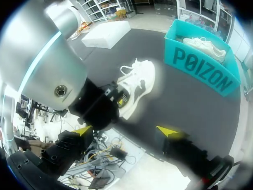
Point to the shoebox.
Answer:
[201,69]

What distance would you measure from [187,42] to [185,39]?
0.03 meters

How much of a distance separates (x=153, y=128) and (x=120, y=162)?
85.4 centimetres

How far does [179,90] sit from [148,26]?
1.976ft

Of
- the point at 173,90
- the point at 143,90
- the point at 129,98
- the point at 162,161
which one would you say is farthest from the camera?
the point at 162,161

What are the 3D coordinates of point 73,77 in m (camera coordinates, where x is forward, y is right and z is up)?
(0.090, -0.064, 0.021)

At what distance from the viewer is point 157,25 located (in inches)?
21.36

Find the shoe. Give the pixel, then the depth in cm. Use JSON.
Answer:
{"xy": [138, 85], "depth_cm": 29.2}

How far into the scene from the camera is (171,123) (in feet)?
0.99

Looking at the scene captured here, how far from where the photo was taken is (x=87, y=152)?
0.85m

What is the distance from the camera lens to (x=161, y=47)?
44.2cm

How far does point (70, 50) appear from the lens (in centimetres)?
8.4

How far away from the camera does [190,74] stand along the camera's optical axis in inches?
13.03

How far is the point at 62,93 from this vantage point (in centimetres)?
8.3

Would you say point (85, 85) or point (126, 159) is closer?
point (85, 85)

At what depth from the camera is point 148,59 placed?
43.7cm

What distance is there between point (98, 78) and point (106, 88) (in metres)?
0.31

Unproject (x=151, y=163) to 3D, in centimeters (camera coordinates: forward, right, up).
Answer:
(80.2, 31.7, -84.5)

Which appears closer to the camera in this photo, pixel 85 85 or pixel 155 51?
pixel 85 85
